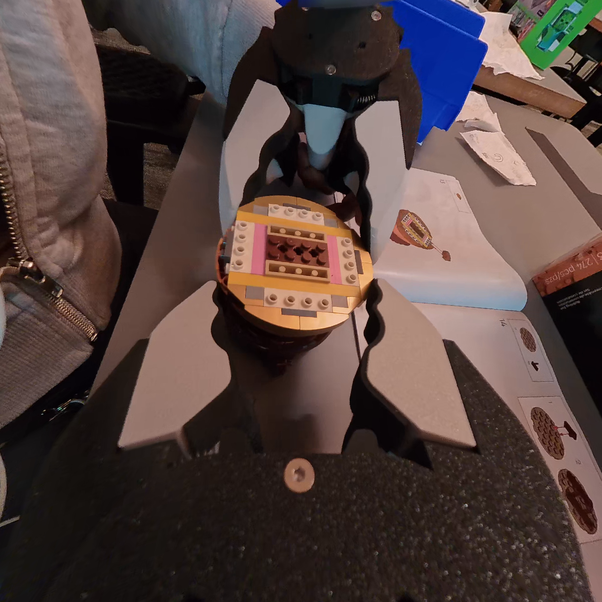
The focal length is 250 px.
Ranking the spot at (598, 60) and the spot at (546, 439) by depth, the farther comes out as the spot at (598, 60).
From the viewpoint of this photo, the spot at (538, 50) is 57.4 centimetres away.
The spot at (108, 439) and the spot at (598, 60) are 266.4 centimetres apart.
